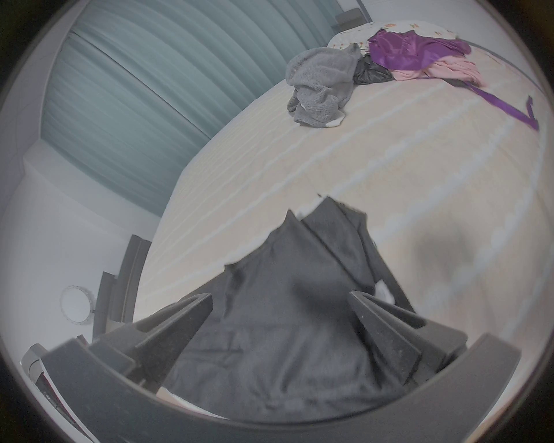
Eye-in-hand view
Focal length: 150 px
Which object has the greater depth, point (396, 239) or point (295, 237)?
A) point (396, 239)
B) point (295, 237)
-> B
Relative to point (154, 126), how far back does point (144, 196) sit?
A) 112.6 centimetres
B) 64.5 centimetres
-> B
Range to point (190, 128)?
A) 185.0 centimetres
B) 117.2 centimetres
-> B
Depth estimate for point (328, 338), please.
A) 10.6 centimetres
B) 5.3 centimetres
-> A
